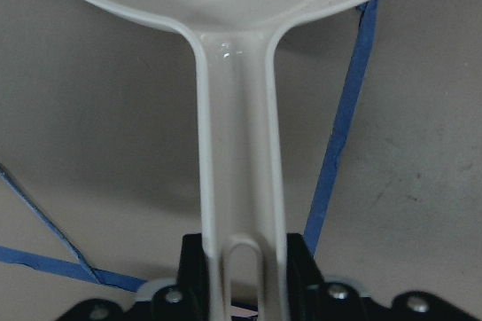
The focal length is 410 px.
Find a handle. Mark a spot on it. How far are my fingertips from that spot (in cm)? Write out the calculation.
Where the fingertips would meet: at (242, 262), depth ~ 16.0 cm
Handle: at (238, 130), depth ~ 15.6 cm
Forward = object depth - fingertip depth = 15.6 - 16.0 = -0.4 cm
Right of the fingertips ~ -0.2 cm
Down from the fingertips ~ -5.2 cm
Distance = sqrt(forward**2 + right**2 + down**2) = sqrt((-0.4)**2 + (-0.2)**2 + (-5.2)**2) = 5.2 cm
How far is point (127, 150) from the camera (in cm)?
24.8
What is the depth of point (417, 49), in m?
0.24
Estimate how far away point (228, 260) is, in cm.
14.5
